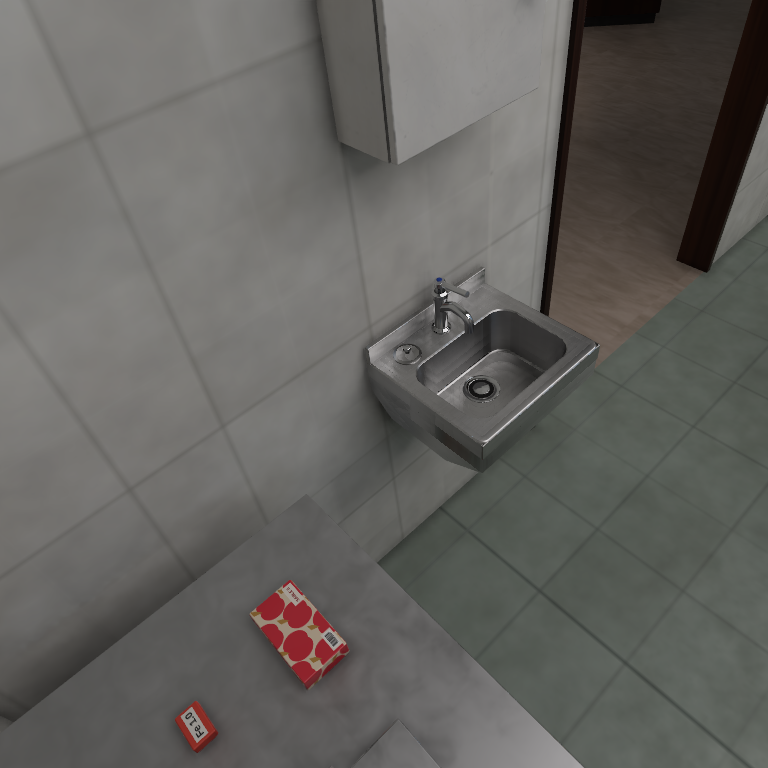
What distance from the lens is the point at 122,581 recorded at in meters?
1.27

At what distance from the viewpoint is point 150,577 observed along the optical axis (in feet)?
4.34

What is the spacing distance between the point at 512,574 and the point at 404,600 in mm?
1012

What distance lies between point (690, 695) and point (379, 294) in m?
1.38

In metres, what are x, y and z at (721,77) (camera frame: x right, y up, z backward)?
(2.293, 2.082, -4.230)

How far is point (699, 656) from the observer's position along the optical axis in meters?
1.76

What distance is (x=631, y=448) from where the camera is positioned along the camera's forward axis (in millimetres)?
2258

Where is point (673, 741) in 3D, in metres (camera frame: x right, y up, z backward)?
(0.755, -0.933, -1.624)

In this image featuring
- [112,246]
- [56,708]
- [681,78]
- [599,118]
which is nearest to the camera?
[112,246]

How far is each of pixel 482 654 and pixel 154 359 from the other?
4.332 ft

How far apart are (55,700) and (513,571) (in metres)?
1.36

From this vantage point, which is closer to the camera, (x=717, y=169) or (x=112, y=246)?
(x=112, y=246)

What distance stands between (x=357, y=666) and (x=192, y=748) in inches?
10.56

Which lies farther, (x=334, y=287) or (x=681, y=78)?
(x=681, y=78)

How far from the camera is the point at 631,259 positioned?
299.6 cm

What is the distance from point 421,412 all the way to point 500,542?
871 mm

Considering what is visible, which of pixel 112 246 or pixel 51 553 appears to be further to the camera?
pixel 51 553

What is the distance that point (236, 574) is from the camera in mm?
1132

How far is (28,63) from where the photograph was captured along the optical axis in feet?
2.37

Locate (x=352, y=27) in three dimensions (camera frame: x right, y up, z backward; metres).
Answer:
(-0.045, 0.513, -0.895)

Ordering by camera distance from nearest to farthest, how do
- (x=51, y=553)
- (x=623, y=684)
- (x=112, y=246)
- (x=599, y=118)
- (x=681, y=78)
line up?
(x=112, y=246), (x=51, y=553), (x=623, y=684), (x=599, y=118), (x=681, y=78)

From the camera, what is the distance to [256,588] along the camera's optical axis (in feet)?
3.64

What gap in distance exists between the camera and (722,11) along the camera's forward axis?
503.9cm
